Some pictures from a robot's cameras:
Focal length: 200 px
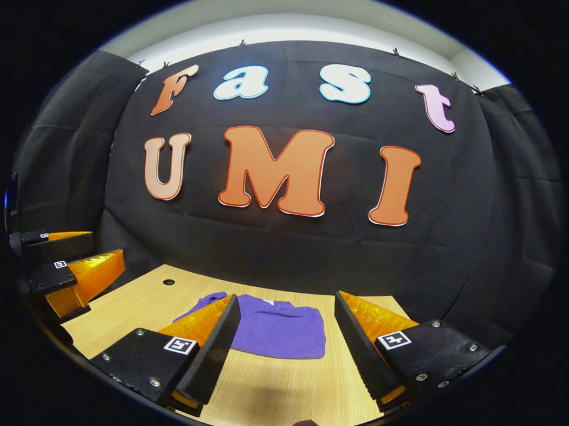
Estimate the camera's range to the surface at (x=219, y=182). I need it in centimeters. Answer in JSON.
{"result_cm": 61.8}
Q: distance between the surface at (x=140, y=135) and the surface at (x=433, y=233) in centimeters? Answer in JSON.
{"result_cm": 133.9}
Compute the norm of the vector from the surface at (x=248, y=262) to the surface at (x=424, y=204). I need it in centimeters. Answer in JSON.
{"result_cm": 71.6}
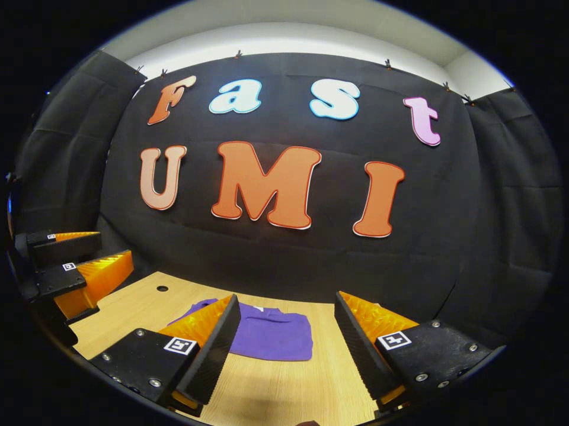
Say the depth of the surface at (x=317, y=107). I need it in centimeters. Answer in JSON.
{"result_cm": 58.5}
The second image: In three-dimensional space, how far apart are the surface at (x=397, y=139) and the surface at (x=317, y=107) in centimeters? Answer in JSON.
{"result_cm": 32.8}
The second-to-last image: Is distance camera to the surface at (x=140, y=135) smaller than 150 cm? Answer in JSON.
{"result": true}
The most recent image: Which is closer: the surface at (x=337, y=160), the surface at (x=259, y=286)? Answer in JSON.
{"result": "surface at (x=337, y=160)"}
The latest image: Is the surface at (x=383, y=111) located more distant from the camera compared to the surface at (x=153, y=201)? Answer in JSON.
{"result": false}
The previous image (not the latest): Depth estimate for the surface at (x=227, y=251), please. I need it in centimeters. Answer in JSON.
{"result_cm": 70.2}
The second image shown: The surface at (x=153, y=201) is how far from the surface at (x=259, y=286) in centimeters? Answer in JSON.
{"result_cm": 61.5}
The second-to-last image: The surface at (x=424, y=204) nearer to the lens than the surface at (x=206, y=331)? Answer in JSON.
{"result": false}
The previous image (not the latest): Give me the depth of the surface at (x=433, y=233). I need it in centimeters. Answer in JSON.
{"result_cm": 57.2}
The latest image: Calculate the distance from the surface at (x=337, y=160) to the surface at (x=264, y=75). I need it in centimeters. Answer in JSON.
{"result_cm": 52.0}
